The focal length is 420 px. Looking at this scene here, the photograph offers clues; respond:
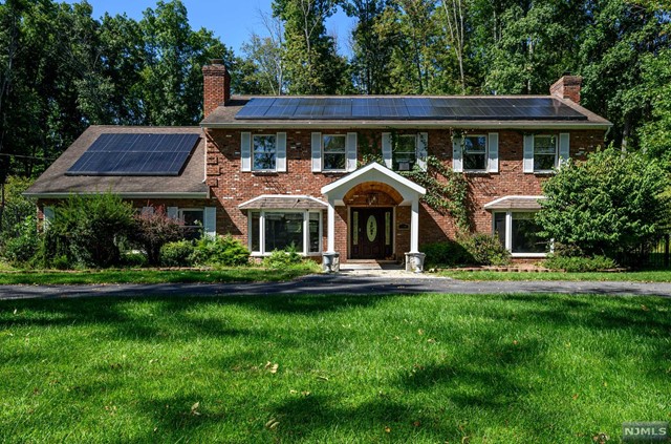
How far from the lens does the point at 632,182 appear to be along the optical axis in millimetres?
13820

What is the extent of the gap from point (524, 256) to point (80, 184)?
18.3 meters

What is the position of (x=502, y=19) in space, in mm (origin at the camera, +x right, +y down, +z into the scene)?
(11271, -13638, 28141)

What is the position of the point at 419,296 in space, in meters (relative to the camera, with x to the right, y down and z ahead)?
(1.55, 1.37, 7.67)

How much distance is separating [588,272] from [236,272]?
36.7 ft

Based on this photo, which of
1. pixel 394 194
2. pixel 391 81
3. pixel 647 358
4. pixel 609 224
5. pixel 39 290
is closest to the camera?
pixel 647 358

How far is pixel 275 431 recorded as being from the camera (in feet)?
9.43

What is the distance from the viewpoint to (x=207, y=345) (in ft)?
15.2

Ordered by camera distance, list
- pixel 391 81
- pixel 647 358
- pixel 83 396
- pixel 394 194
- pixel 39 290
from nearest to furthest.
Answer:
pixel 83 396
pixel 647 358
pixel 39 290
pixel 394 194
pixel 391 81

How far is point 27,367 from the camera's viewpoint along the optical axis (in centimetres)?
397

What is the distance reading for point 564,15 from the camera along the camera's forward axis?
90.0 feet

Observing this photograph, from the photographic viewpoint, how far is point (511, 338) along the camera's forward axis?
15.8 feet

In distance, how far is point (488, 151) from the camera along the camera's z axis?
56.5 feet

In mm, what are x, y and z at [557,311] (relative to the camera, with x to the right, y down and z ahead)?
(3328, 1337, 6266)

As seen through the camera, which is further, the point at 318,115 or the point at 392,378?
the point at 318,115

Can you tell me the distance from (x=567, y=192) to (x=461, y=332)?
1183 centimetres

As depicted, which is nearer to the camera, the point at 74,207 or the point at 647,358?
the point at 647,358

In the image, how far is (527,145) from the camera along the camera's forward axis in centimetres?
1709

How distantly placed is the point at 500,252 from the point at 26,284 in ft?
49.7

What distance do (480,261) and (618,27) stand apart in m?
20.7

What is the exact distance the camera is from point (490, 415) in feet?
10.2

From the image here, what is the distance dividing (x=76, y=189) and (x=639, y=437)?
18990 millimetres
